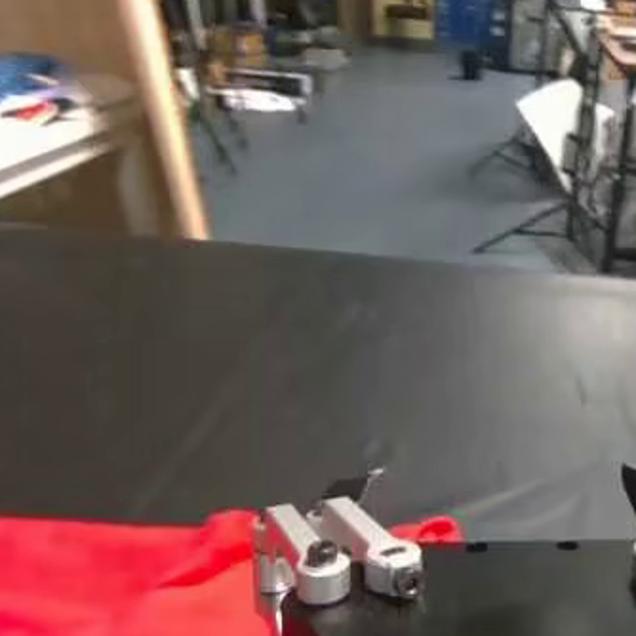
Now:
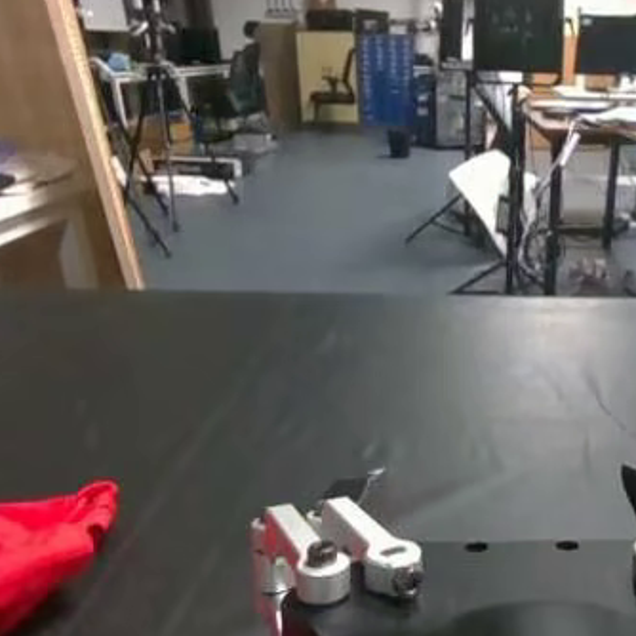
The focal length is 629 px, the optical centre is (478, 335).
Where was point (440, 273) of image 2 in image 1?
[501, 209]
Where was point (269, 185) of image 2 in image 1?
[337, 105]
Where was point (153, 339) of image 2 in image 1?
[181, 297]
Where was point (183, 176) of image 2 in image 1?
[253, 90]
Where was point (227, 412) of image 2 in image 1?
[241, 387]
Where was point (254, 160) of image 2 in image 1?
[324, 77]
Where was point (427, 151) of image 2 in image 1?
[500, 74]
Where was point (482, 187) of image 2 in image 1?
[550, 122]
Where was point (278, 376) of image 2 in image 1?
[298, 349]
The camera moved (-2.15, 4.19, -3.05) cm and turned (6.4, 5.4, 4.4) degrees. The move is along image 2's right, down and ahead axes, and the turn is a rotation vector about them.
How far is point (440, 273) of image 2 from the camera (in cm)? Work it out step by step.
In image 1: (501, 209)
Lens distortion: small
Without the rotation = (501, 209) rotated by (-6.4, -5.4, -4.4) degrees = (435, 282)
Disparity in y = 282 - 273 = 9 px, too small to triangulate
Depth by eye: about 302.1 cm
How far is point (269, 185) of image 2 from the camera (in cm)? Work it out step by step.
In image 1: (337, 105)
Lens distortion: small
Without the rotation = (337, 105) rotated by (-6.4, -5.4, -4.4) degrees = (264, 190)
Disparity in x = 264 - 269 = -5 px, too small to triangulate
Depth by eye: about 460.9 cm
